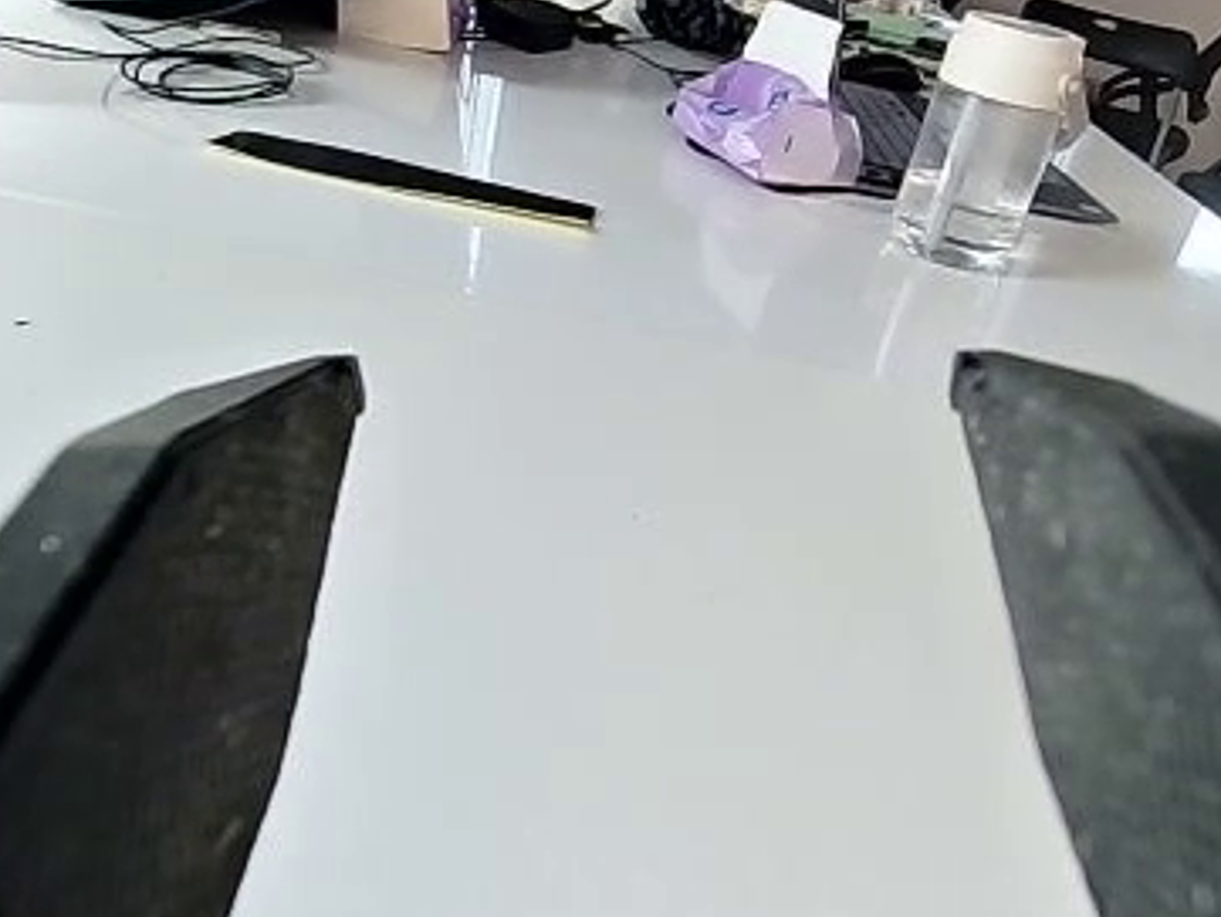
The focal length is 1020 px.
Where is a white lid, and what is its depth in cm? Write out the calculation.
Position in the image: (1009, 59)
Endpoints: (951, 44), (1078, 79)
Size in the image = sqrt((1078 - 951)^2 + (79 - 44)^2) = 132 px
Actual size: about 7.8 cm
Depth = focal length * actual size / size in the image = 1020 * 7.8 / 132 = 60.3 cm
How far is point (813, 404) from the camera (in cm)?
45.6
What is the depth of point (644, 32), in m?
1.099
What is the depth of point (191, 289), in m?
0.433
